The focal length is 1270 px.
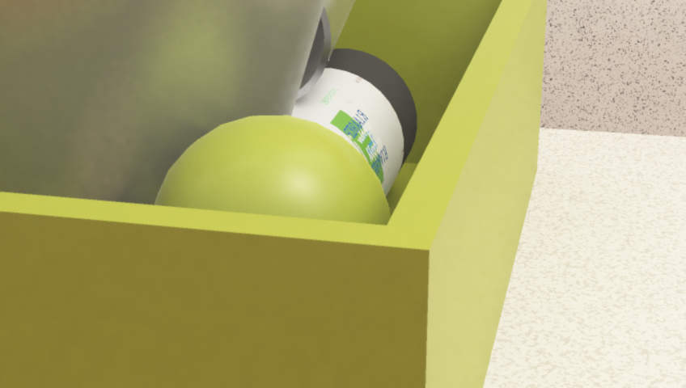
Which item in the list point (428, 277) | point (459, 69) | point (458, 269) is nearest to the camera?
point (428, 277)

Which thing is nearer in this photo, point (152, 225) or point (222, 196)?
point (152, 225)

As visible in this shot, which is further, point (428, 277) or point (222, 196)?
point (222, 196)

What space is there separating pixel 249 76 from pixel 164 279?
0.364 ft

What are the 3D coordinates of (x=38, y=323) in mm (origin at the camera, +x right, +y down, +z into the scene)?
(-82, 35, 341)

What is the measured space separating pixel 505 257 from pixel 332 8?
13.1 centimetres

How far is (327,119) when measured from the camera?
0.553 m

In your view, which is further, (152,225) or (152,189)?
(152,189)

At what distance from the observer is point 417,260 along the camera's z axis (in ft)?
1.014

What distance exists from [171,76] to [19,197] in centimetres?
7.7

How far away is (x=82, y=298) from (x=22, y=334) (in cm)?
2.2

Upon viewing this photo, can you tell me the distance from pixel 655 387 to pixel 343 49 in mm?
253

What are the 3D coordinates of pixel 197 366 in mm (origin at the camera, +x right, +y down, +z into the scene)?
(-38, 45, 334)

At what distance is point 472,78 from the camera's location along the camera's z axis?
1.477 feet

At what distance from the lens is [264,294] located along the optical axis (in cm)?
32.2

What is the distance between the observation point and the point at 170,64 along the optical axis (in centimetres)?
39.5

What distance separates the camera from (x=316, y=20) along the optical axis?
1.470 ft

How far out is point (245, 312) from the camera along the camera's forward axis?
0.325 meters

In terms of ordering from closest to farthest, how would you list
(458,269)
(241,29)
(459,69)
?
(458,269), (241,29), (459,69)

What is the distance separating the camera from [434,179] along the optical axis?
35.3 cm

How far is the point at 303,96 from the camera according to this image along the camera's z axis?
57.3 centimetres

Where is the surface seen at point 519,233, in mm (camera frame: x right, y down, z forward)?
(86, 19, 617)

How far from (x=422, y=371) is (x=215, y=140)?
112 millimetres
